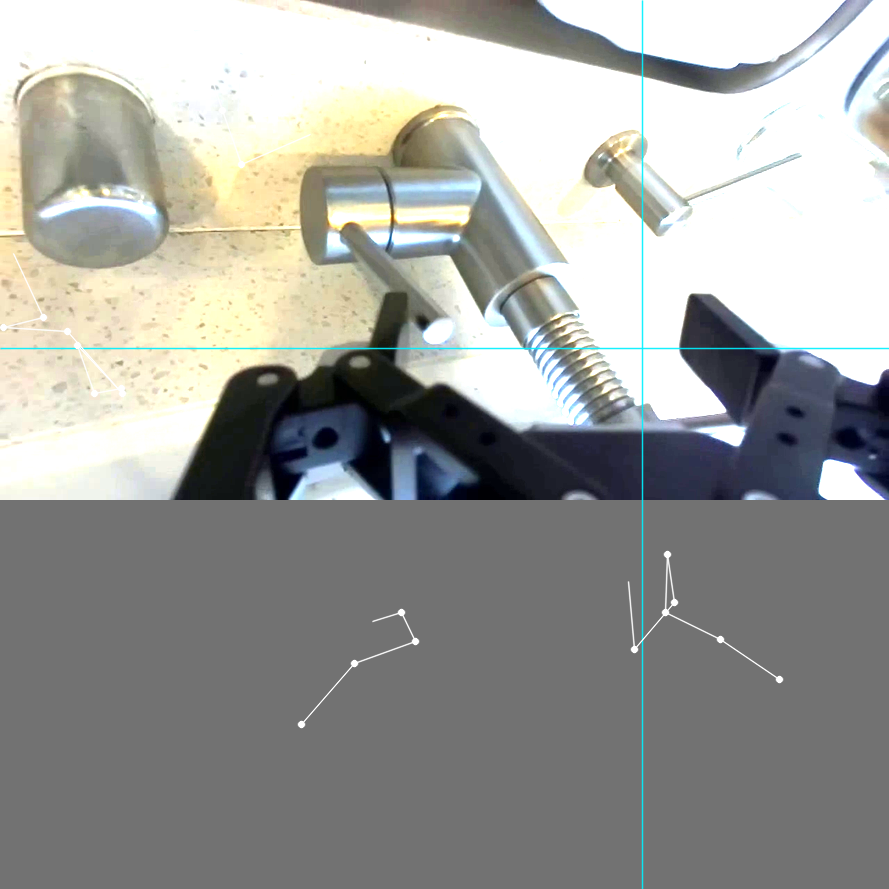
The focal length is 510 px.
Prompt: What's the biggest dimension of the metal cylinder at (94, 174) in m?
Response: 0.077

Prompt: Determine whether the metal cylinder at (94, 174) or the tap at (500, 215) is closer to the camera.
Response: metal cylinder

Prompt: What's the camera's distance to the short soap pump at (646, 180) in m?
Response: 0.361

